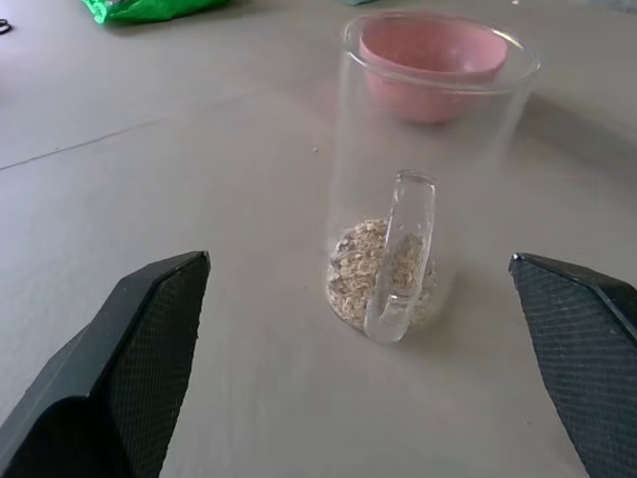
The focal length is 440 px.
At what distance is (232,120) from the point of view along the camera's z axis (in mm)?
332

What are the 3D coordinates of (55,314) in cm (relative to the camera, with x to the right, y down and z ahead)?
(-12.2, 3.5, 20.0)

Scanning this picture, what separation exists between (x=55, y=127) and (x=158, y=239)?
157 mm

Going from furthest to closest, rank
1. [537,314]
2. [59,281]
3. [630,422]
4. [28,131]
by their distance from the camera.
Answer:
[28,131] → [59,281] → [537,314] → [630,422]

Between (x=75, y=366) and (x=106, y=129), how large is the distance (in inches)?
11.82

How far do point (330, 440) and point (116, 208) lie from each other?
179 mm

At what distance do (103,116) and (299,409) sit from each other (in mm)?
276

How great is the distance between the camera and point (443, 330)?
20.0cm

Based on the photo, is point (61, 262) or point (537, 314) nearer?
point (537, 314)

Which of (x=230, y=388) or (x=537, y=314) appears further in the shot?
(x=230, y=388)

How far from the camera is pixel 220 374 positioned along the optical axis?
0.182 meters

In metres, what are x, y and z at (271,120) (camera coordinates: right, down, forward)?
(-0.035, -0.090, 0.331)

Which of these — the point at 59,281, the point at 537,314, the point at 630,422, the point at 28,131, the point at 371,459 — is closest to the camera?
the point at 630,422

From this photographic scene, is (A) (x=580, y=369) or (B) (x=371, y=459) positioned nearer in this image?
(A) (x=580, y=369)

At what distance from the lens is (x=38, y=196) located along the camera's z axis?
25.9 cm

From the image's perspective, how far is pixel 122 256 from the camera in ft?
0.746

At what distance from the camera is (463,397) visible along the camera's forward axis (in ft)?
0.585

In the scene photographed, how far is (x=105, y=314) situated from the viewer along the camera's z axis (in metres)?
0.069

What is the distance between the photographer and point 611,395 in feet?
0.224

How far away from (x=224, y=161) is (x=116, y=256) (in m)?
0.097

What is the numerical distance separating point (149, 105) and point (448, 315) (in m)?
0.280

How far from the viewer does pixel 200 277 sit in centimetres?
9.6

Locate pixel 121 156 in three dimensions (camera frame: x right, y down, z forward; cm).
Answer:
(-13.3, -5.6, 29.3)
